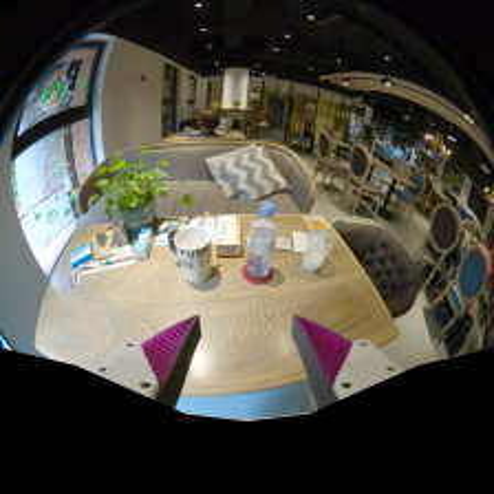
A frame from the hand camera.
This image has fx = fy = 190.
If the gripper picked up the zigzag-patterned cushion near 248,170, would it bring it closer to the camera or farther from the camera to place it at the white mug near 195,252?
closer
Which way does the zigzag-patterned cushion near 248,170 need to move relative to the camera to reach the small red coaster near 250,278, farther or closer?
closer
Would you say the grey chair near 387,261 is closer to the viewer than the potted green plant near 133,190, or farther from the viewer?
farther
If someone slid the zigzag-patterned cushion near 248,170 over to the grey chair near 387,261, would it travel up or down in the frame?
down
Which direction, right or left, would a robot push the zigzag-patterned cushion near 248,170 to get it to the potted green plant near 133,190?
left
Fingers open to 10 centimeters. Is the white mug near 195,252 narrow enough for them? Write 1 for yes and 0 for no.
1
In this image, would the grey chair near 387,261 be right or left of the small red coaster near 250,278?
right
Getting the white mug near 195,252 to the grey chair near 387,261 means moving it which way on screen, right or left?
right
